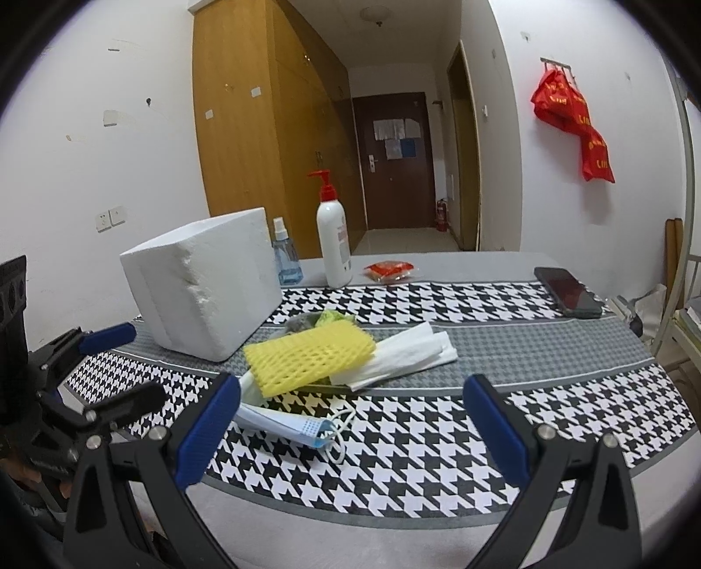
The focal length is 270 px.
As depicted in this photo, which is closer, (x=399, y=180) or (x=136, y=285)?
(x=136, y=285)

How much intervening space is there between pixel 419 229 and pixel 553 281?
11.887 feet

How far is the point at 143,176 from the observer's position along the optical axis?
0.984 metres

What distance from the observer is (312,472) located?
172 millimetres

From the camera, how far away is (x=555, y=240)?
110.0 cm

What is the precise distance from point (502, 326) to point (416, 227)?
3770 millimetres

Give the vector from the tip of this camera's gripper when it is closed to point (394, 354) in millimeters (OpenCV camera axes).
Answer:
(40, 18, 122)

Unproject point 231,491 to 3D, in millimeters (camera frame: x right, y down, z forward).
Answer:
(-94, 152, 154)

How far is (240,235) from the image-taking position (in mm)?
326

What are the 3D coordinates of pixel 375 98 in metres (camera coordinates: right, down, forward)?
(0.344, -2.827, 3.018)

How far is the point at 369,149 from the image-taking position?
341.8 centimetres

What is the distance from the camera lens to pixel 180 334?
30.4cm

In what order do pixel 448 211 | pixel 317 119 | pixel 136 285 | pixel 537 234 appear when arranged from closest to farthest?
1. pixel 136 285
2. pixel 537 234
3. pixel 317 119
4. pixel 448 211

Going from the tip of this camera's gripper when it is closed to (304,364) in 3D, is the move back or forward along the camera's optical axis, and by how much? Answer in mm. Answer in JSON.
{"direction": "forward", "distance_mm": 83}

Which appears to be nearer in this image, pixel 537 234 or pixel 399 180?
pixel 537 234

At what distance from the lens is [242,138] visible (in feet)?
4.218

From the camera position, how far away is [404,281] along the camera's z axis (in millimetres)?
453

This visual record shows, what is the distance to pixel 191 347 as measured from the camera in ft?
1.017

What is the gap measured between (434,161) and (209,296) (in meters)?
3.827

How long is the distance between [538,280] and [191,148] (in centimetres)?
185.1

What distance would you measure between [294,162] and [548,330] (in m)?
1.633

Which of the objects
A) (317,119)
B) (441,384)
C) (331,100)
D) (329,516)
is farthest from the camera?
(331,100)

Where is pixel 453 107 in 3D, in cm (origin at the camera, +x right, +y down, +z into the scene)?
(103.9, -192.8, 206.3)

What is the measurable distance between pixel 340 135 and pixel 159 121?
6.604 feet

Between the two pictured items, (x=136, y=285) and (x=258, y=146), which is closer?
(x=136, y=285)

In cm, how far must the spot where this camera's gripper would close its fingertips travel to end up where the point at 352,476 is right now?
10.3

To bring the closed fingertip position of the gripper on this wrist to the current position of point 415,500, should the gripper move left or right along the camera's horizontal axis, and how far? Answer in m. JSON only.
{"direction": "right", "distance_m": 0.043}
